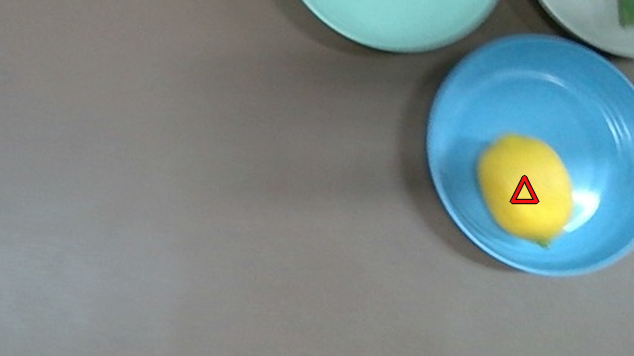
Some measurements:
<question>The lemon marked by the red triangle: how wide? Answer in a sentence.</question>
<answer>A gripper closing on the lemon marked by the red triangle needs an opening of about 0.063 meters.</answer>
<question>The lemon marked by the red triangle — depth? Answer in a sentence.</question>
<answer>The depth at the lemon marked by the red triangle is 0.425 meters.</answer>
